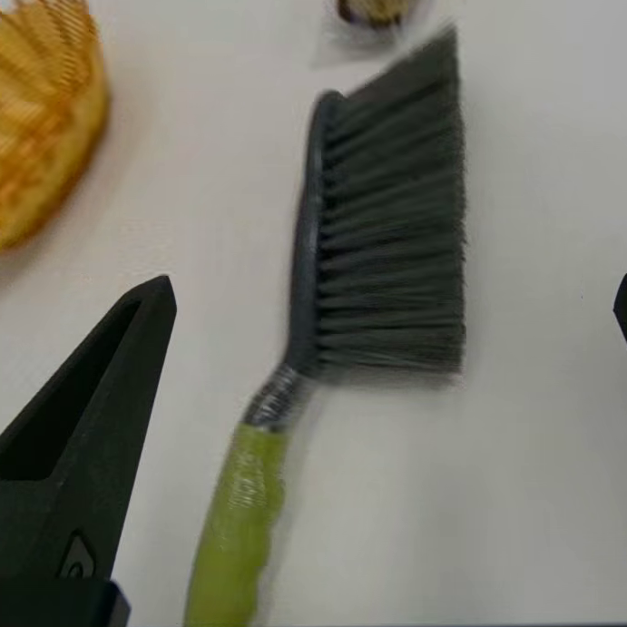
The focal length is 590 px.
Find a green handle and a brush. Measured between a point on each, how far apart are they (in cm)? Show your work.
Green handle: at (247, 496), depth ≈ 23.4 cm
Brush: at (376, 279), depth ≈ 23.6 cm
Difference across the image ≈ 10.1 cm
Depth difference = 23.6 − 23.4 = 0.2 cm
Total distance = √(difference across the image² + depth difference²) = √(10.1² + 0.2²) = 10.1 cm
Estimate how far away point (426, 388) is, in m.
0.249
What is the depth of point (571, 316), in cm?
24.0
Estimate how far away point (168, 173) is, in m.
0.322
